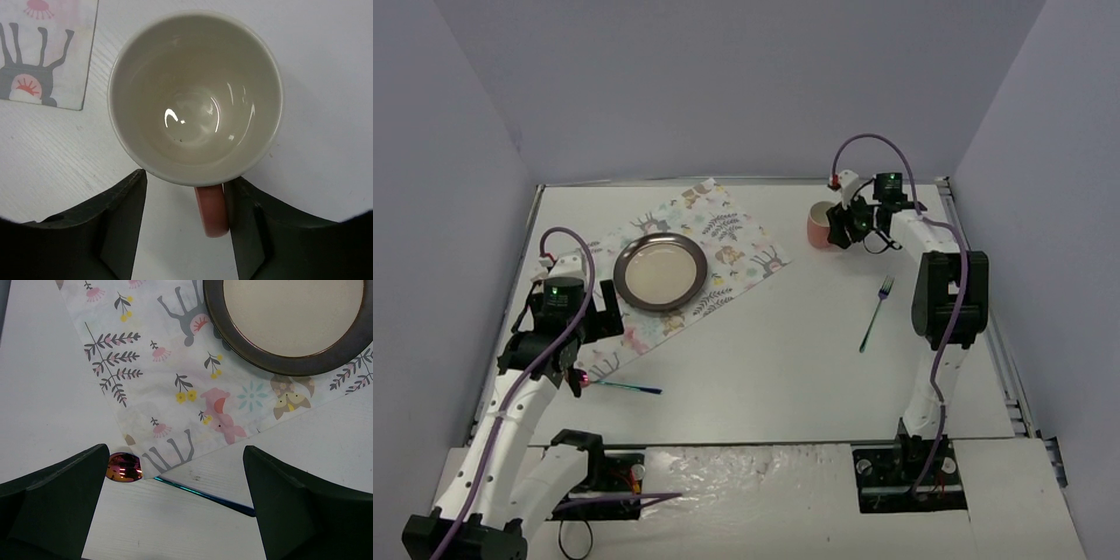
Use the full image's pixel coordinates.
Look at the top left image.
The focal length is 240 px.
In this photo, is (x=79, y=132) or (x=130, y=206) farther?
(x=79, y=132)

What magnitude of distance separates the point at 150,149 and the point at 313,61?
0.175 meters

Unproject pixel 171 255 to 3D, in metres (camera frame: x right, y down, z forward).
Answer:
(-0.013, 0.102, 0.211)

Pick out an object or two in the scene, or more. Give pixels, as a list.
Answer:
- mug (195, 92)

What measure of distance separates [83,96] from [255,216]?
0.183 meters

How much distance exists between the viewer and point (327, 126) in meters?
0.214

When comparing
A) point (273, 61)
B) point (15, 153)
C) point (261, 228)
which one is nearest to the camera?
point (261, 228)

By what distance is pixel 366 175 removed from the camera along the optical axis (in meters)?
0.215

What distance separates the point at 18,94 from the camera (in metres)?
0.208

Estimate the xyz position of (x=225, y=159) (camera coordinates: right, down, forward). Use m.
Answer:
(0.020, 0.010, 0.127)

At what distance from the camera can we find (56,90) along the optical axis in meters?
0.208

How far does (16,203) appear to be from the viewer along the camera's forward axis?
0.209m

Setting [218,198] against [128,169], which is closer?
[218,198]

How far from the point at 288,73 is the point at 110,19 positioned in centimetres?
16.4

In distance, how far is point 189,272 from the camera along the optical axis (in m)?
0.211

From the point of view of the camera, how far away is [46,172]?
0.209 m

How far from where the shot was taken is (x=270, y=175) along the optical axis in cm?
21.3

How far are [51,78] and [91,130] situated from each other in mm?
58
